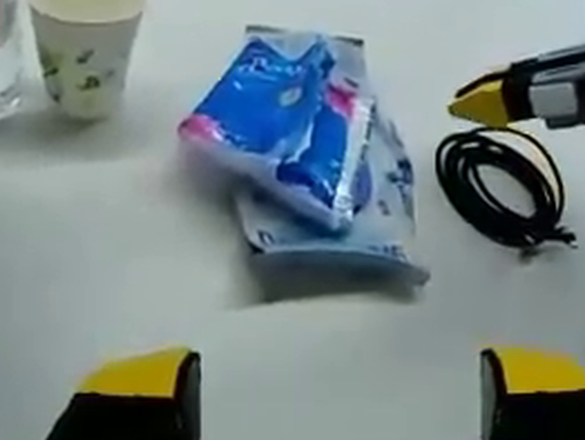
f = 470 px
what is distance between the point at <211, 63> and the point at <389, 329>
Measure in inches.
=> 8.9 in
Q: distance between the point at <262, 135> and the point at <32, 222>? Measure in inches.
=> 5.6 in
Which is at a greater distance from the camera, the point at <289, 157> or the point at <512, 48>?
=> the point at <512, 48>
In this picture, how far from the camera is the point at <389, 329>? Measure in inches.
=> 9.9 in
Which sits in front relative to the camera, the point at <211, 63> or the point at <32, 222>?
=> the point at <32, 222>
